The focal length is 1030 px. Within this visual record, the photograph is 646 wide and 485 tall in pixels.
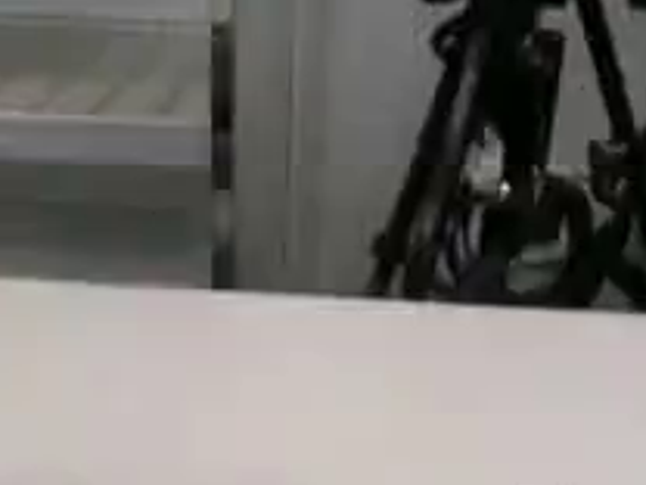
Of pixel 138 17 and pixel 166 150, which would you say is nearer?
pixel 166 150

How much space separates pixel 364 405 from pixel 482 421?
0.04 m

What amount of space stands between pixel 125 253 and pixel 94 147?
44.1cm

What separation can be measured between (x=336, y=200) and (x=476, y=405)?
1.07m

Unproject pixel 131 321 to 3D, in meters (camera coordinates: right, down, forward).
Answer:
(-0.077, 0.032, 0.410)

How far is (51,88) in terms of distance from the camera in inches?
38.45

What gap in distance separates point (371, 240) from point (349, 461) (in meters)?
1.10

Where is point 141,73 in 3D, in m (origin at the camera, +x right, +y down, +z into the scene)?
(-0.180, -0.165, 1.021)

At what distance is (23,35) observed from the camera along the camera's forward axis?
115.3 cm

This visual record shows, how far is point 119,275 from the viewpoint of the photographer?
4.272 ft

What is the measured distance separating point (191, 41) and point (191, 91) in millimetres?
188

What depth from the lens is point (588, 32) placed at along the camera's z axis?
39.13 inches

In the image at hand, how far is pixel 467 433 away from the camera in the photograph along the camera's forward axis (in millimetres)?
344

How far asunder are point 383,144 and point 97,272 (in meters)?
0.41

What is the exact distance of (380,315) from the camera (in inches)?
16.63

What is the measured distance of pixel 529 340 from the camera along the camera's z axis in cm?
40.6

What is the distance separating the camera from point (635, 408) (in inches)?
14.26

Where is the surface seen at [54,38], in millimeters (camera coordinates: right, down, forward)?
(-297, -223, 1142)

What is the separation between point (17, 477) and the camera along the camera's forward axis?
0.31 m
